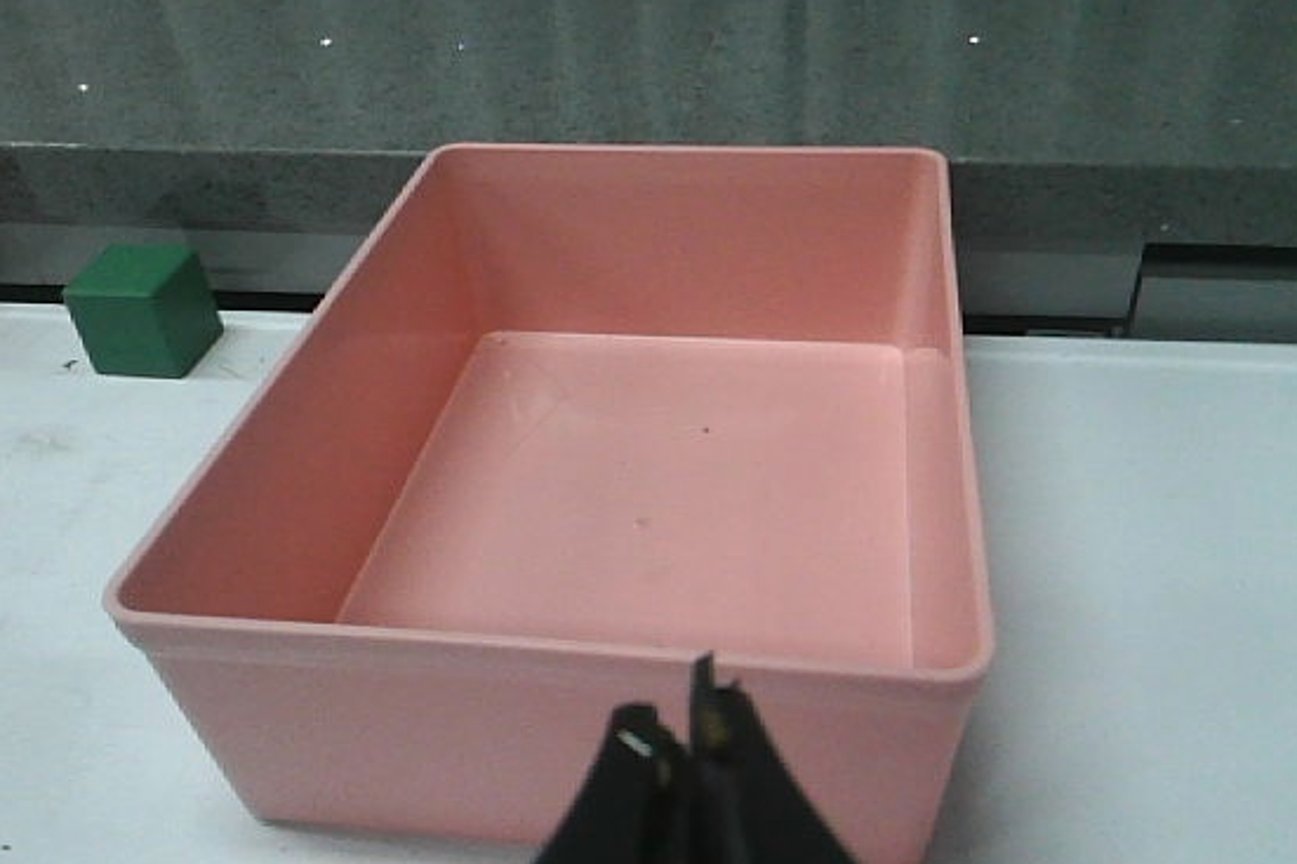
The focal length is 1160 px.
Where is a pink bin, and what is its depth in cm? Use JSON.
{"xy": [620, 415], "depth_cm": 54.4}
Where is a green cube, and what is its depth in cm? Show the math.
Pixel: (144, 316)
Opposite edges: (117, 246), (172, 378)
Size in the image = √((172 - 117)² + (378 - 246)²) = 143 px
Real size ≈ 7.5 cm
Distance = focal length · real size / size in the image = 1160 · 7.5 / 143 = 60.8 cm
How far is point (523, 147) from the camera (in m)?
0.543
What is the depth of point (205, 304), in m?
0.608
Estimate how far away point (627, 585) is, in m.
0.455
